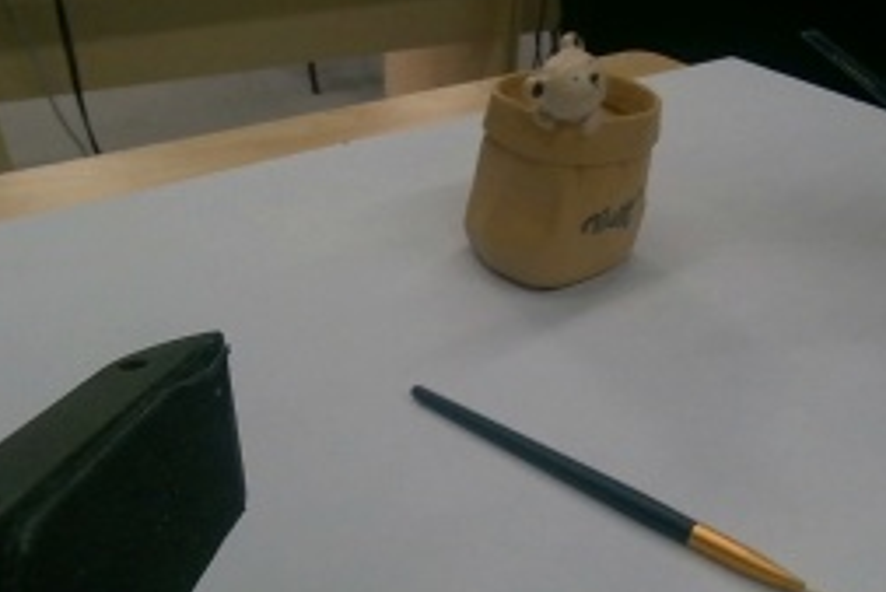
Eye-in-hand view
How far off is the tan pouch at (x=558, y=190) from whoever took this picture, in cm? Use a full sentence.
The distance from the camera to the tan pouch at (x=558, y=190) is 31.4 centimetres.
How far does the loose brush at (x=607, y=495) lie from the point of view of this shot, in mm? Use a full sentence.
The loose brush at (x=607, y=495) is at a depth of 243 millimetres.
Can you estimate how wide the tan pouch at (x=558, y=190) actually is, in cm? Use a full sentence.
The width across the tan pouch at (x=558, y=190) works out to 7.4 centimetres.
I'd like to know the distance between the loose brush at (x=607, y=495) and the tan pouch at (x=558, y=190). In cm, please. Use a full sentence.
The straight-line distance between the loose brush at (x=607, y=495) and the tan pouch at (x=558, y=190) is 13.4 centimetres.
